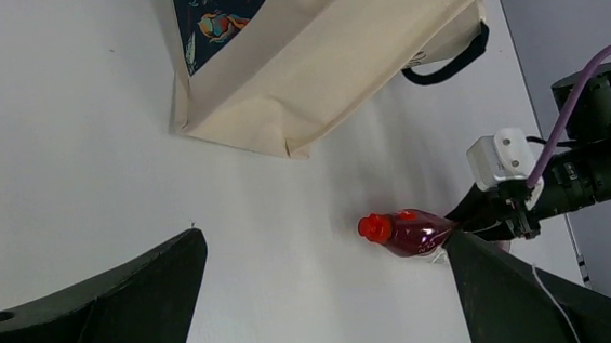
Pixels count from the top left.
- Compute the lateral displacement of the dark-red bottle from the center of the fingertips. In cm, please. A rough figure will do. Use signs: + is right.
= +8
- How much farther forward along the tool axis is the dark-red bottle than the fingertips, in cm? A rough figure will do.
= 17
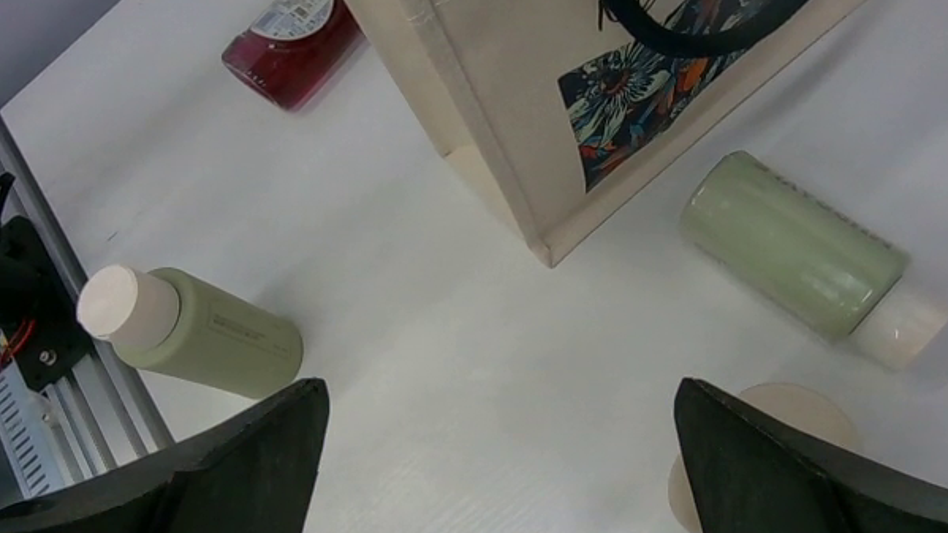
- Compute the lateral displacement of the green bottle at 168,321 from the center of the fingertips. In cm, please. A rough figure will do. Positive means right.
= -21
- How much farther forward along the tool axis is the green bottle at 168,321 than the fingertips, in cm? A rough figure will do.
= 16
